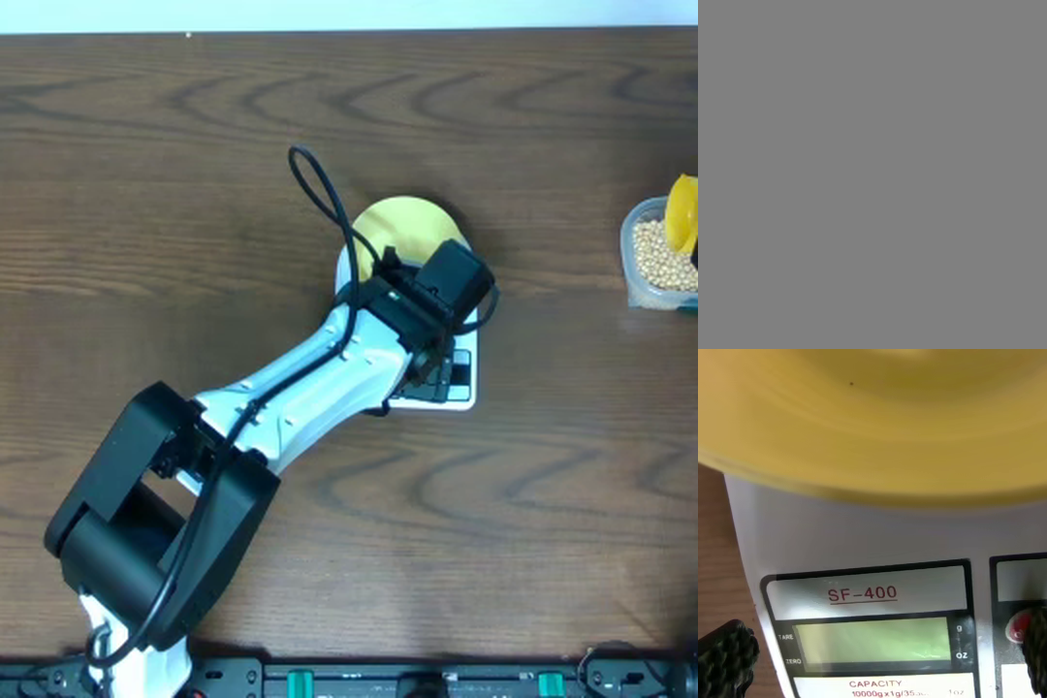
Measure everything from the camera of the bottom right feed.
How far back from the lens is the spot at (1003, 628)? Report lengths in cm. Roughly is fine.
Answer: 10 cm
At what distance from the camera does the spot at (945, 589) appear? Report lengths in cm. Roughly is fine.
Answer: 10 cm
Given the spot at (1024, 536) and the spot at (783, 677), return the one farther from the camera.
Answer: the spot at (783, 677)
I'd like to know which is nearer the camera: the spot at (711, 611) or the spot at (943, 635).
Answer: the spot at (943, 635)
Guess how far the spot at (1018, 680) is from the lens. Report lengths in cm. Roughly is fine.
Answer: 10 cm
